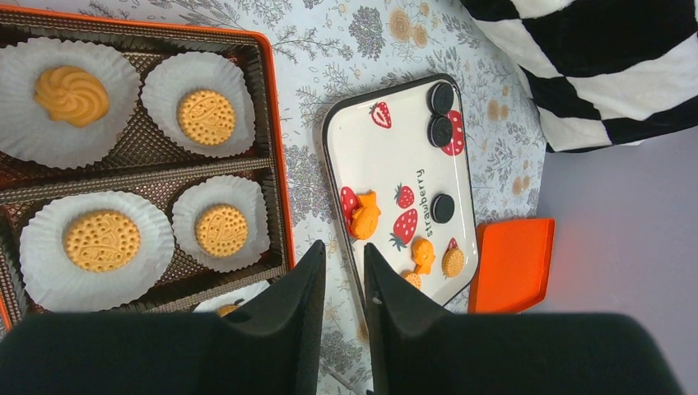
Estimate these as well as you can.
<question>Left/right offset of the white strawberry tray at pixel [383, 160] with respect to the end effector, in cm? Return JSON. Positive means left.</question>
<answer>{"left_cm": -4.6}</answer>
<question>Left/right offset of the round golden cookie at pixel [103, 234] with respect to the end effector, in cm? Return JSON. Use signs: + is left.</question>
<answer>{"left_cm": 18.7}</answer>
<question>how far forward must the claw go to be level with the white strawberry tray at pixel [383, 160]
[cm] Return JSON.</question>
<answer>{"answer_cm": 26.2}</answer>
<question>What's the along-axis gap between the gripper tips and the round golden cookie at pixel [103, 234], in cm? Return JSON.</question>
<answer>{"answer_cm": 7.1}</answer>
